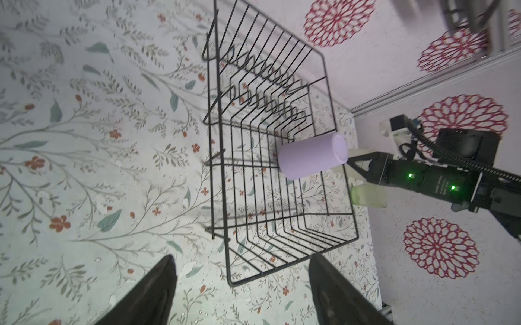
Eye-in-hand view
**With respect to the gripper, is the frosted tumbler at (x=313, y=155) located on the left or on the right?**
Should be right.

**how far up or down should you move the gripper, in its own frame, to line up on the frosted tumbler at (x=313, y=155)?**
It's 2.7 inches down in the gripper's frame.

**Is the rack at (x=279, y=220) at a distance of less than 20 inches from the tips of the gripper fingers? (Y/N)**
Y

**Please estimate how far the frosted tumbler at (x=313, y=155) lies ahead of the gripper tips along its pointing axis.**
That'd be 10.8 inches.

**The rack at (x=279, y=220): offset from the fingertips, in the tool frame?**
It's 3.4 inches right, 9.0 inches down and 10.5 inches forward in the gripper's frame.

